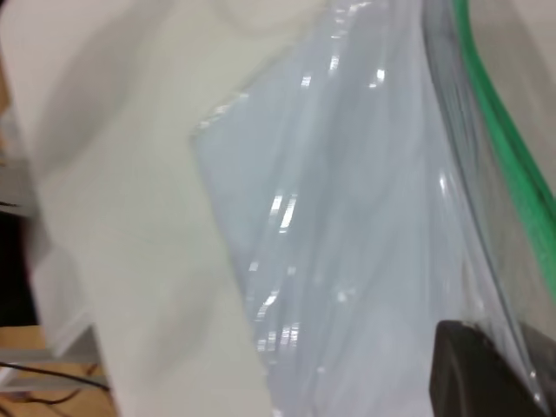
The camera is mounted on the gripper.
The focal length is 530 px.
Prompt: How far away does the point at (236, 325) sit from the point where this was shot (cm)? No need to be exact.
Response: about 35 cm

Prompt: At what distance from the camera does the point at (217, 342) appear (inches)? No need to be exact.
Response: about 14 in

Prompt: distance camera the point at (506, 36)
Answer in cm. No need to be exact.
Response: about 27 cm

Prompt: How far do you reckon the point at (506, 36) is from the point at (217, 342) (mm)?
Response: about 249 mm

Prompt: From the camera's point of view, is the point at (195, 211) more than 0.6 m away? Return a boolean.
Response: false

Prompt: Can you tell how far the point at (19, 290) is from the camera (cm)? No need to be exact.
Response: about 114 cm

